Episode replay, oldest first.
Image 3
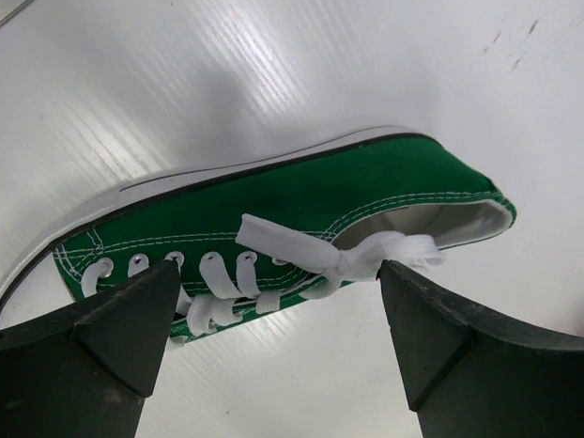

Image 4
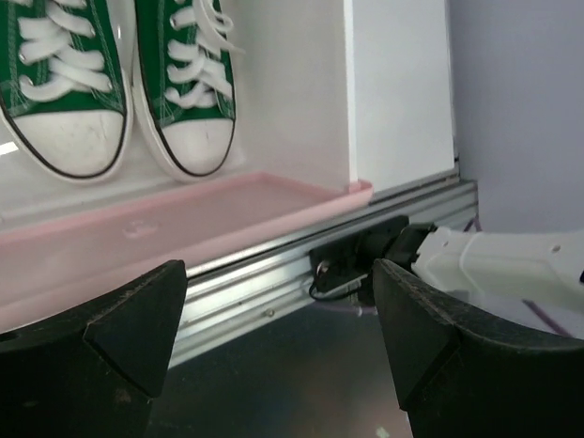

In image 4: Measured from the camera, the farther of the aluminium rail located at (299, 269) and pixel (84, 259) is the aluminium rail located at (299, 269).
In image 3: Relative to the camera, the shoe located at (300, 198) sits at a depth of 17.0 centimeters.
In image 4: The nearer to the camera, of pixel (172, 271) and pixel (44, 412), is pixel (44, 412).
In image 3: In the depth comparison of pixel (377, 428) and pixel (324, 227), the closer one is pixel (324, 227).
